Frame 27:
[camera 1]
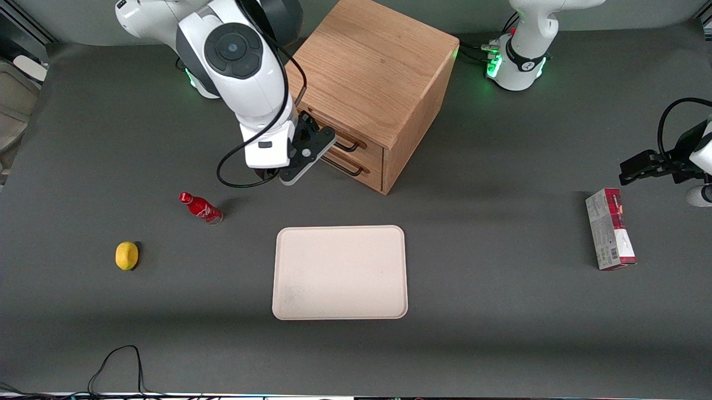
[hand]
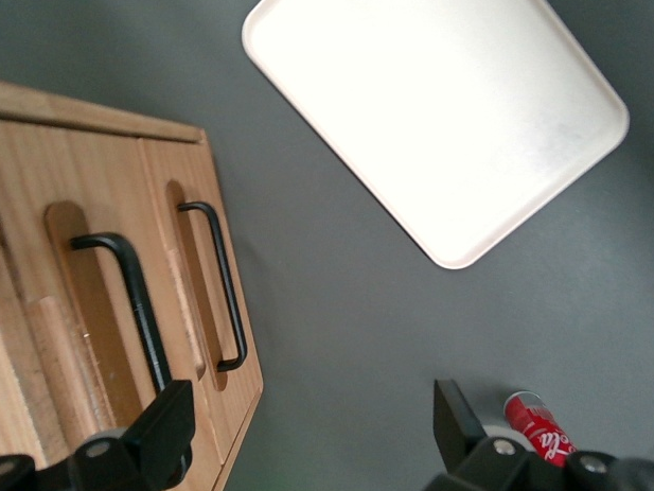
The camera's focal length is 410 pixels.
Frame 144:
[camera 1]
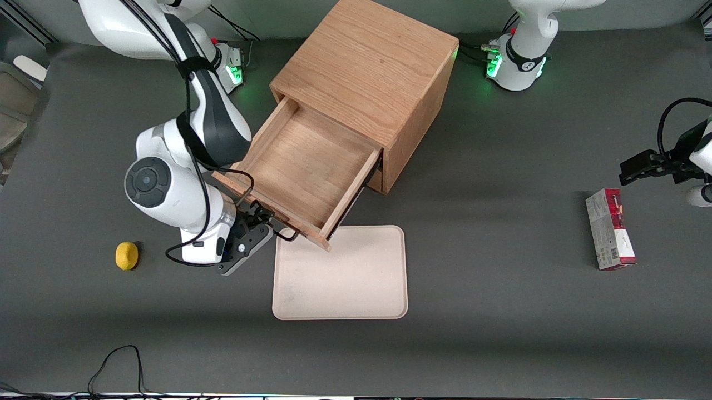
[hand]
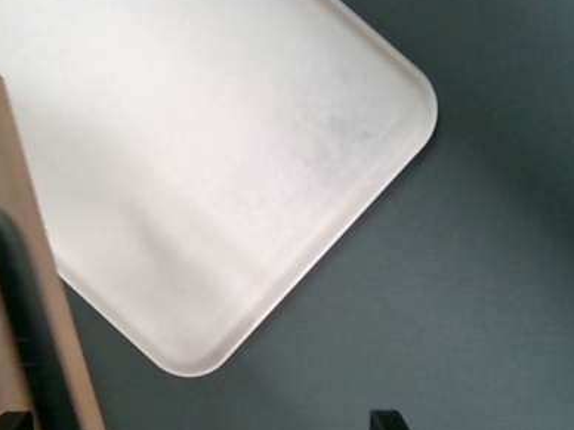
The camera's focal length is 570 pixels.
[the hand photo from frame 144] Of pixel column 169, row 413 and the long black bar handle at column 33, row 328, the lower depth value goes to the long black bar handle at column 33, row 328.
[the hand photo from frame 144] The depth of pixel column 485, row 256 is 0.41 metres.
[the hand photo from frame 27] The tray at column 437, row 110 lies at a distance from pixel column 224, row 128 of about 0.25 metres.
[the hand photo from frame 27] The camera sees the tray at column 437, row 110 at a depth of 0.47 metres.
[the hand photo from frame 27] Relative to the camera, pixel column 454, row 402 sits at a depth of 0.12 metres.
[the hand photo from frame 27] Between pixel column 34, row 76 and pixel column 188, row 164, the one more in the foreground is pixel column 188, row 164.
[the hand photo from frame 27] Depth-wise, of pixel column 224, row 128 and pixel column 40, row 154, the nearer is pixel column 40, row 154.
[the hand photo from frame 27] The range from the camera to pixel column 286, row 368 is 0.55 metres.
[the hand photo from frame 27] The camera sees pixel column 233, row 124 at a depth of 0.49 metres.
